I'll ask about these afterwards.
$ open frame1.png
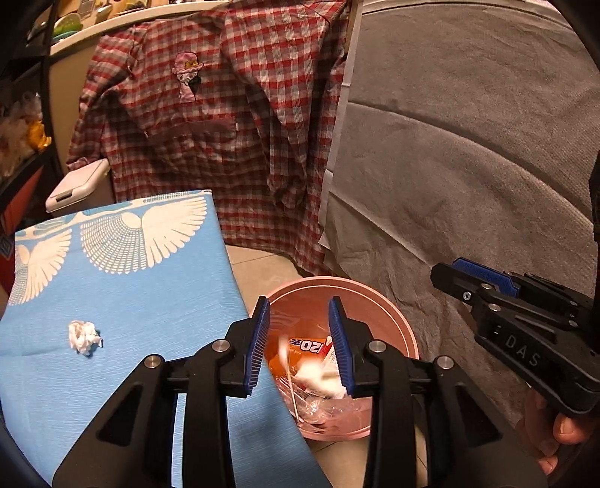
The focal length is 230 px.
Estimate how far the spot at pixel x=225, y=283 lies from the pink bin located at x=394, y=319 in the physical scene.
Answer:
25.4 cm
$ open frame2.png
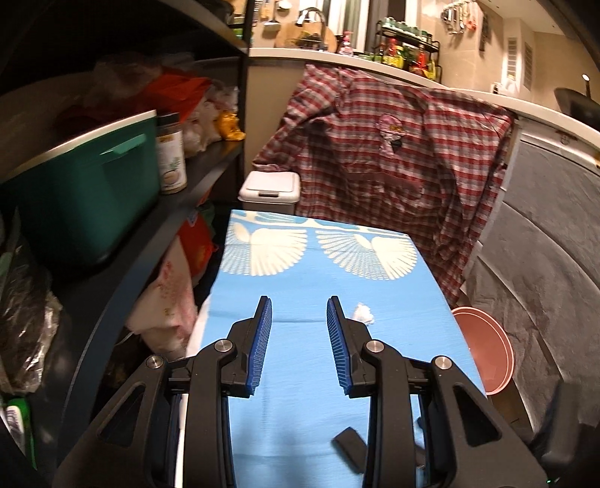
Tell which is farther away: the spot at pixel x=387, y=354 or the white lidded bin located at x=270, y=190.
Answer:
the white lidded bin located at x=270, y=190
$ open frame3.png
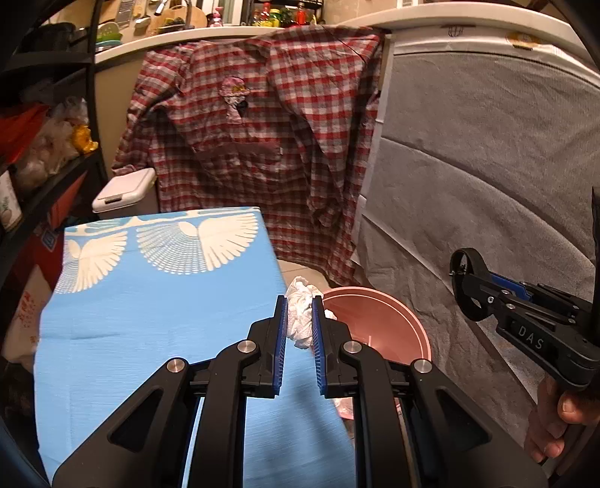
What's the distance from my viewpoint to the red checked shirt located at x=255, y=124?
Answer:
59.0 cm
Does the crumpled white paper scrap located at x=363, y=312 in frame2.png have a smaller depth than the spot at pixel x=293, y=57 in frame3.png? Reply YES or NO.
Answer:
YES
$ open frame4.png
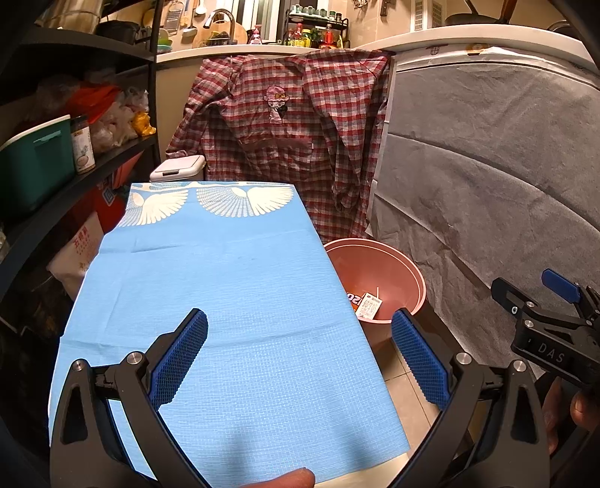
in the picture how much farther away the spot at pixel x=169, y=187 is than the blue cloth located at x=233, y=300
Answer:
25.9 cm
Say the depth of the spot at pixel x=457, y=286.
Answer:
37.4 cm
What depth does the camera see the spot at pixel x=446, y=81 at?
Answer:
31.9 cm
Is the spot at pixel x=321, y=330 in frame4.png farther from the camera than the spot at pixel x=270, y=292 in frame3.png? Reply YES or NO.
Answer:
NO
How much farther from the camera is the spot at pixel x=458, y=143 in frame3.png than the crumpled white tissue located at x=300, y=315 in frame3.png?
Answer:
14.2 cm
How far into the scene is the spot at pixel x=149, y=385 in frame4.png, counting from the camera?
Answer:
5.4 cm
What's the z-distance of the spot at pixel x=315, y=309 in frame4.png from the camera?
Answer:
30.3 cm
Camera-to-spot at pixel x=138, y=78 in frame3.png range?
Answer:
45.1 cm
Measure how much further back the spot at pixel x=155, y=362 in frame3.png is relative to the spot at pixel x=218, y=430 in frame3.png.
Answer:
18.5 cm
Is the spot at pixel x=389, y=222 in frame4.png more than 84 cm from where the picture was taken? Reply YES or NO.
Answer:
NO
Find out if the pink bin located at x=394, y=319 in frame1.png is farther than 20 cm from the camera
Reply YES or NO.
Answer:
YES
